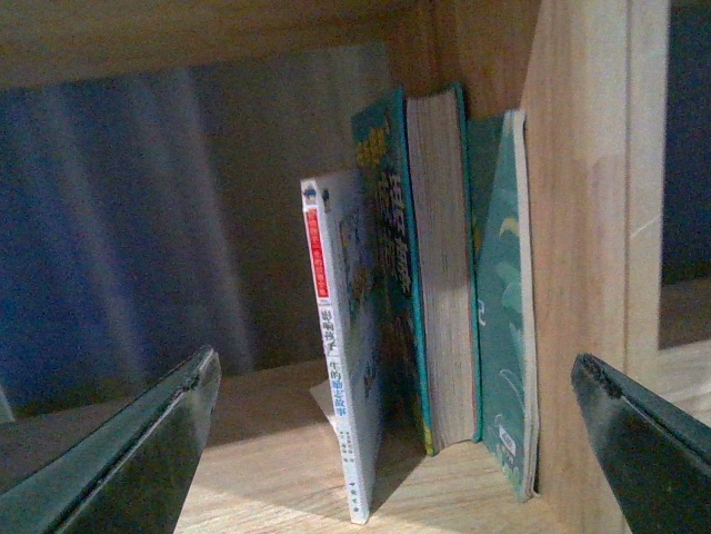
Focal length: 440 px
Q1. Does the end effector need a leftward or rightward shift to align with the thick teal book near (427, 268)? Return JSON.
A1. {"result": "right"}

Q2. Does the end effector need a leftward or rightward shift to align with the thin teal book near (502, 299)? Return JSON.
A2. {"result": "right"}

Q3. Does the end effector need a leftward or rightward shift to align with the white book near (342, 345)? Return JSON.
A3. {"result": "left"}

